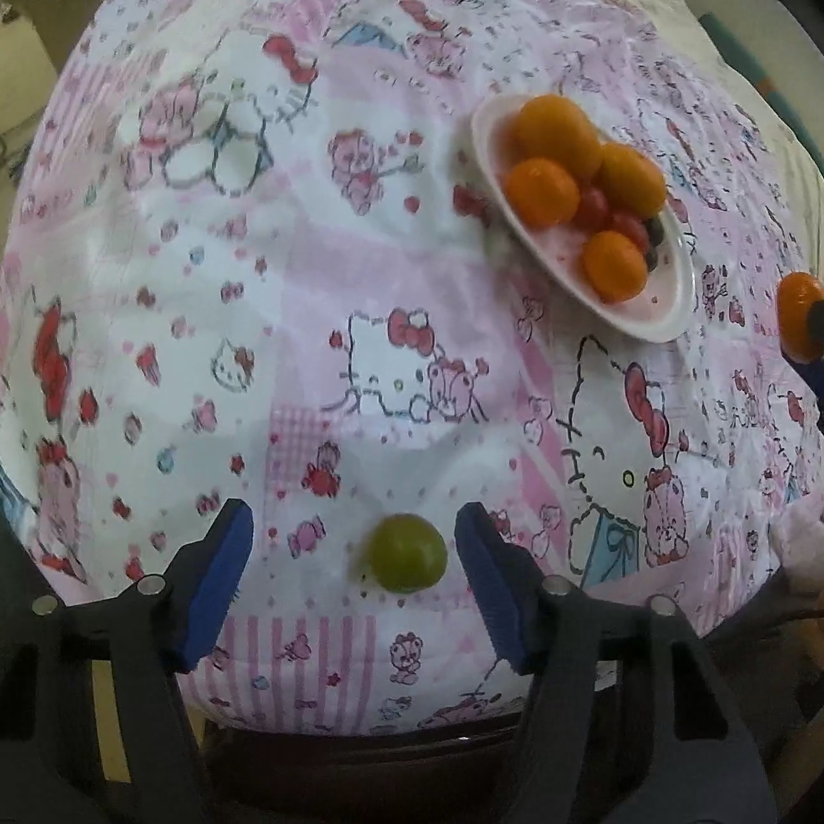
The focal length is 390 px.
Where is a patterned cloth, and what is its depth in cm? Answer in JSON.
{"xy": [264, 288], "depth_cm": 15.3}
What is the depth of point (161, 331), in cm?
13.8
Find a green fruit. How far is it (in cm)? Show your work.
Location: (406, 551)
Opposite edges: (369, 564), (443, 540)
Apparent size = sqrt((443 - 369)^2 + (564 - 540)^2) = 78 px
Actual size ≈ 3.0 cm
Depth = focal length * actual size / apparent size = 390 * 3.0 / 78 = 15.0 cm
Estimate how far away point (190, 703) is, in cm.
13.4
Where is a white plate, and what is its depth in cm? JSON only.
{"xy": [656, 316], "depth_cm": 19.2}
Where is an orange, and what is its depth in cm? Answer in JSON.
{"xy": [614, 265], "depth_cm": 17.7}
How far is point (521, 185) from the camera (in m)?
0.176
